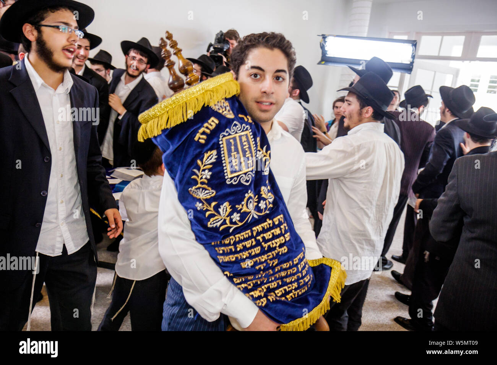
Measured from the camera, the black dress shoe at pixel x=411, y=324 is 8.7 feet away.
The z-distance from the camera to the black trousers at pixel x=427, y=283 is 8.3 feet.
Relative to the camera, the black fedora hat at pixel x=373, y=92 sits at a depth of 6.9 feet.
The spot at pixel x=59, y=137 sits 5.5 feet from the camera.
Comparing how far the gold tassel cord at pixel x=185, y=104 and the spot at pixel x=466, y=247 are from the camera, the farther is the spot at pixel x=466, y=247.
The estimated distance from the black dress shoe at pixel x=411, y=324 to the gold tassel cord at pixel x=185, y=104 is 7.8 feet.
